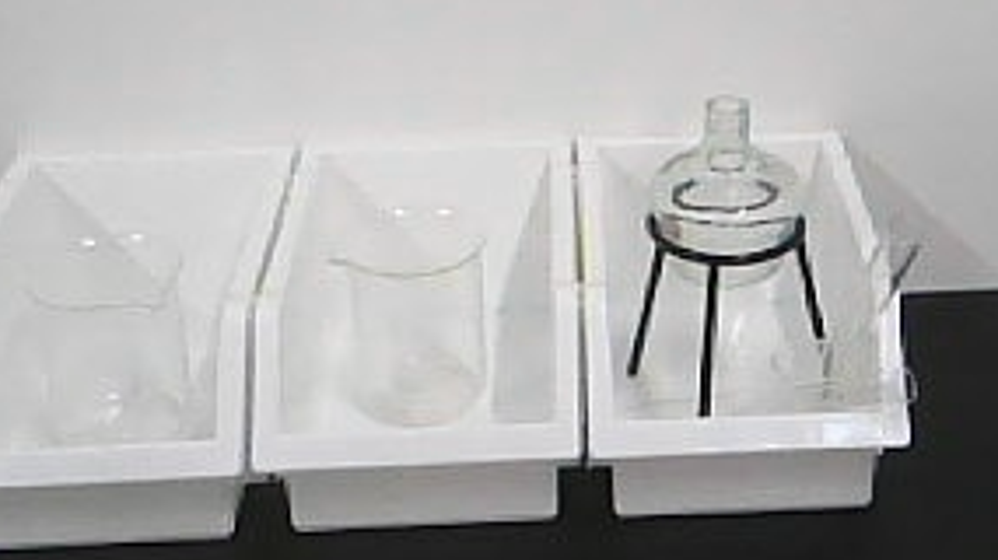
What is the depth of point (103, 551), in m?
0.842
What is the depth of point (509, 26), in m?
0.972
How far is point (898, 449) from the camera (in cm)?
82.3
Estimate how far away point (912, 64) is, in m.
0.997
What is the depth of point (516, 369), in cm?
97.2
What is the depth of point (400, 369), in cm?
95.6
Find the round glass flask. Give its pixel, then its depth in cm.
(709, 197), 88.8 cm
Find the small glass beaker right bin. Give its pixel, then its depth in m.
(866, 320), 0.838 m
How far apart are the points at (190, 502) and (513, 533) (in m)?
0.156
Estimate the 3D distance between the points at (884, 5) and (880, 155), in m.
0.094
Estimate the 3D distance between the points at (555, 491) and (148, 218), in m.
0.308
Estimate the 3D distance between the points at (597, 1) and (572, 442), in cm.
27.3
